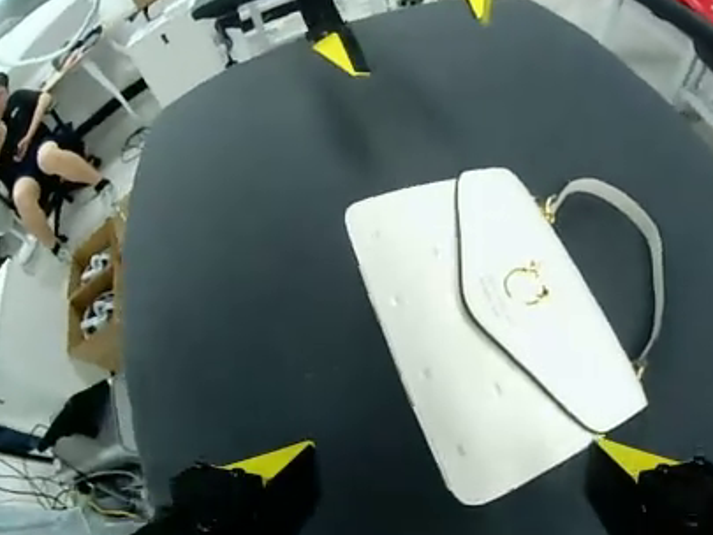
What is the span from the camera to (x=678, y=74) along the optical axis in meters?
1.043

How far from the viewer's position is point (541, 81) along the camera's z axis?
0.369 meters

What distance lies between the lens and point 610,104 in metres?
0.335

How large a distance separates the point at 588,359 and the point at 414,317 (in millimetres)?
102

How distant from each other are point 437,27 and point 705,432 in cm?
59.7

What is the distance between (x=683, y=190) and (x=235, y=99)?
56.6cm

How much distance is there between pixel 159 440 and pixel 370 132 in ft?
1.159

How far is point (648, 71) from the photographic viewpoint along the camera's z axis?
1.389 metres

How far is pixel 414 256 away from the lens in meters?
0.225

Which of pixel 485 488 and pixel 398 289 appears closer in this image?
pixel 485 488

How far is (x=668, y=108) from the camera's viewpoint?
1.052 ft

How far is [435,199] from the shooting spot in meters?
0.243

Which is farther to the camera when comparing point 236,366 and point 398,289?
point 236,366

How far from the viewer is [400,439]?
0.229 meters

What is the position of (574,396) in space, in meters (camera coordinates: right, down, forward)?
(0.113, 0.068, 0.162)

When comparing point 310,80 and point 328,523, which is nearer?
point 328,523

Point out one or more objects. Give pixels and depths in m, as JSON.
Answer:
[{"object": "bag", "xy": [483, 329], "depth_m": 0.188}]

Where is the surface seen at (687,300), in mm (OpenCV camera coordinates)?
(269, 20, 217)
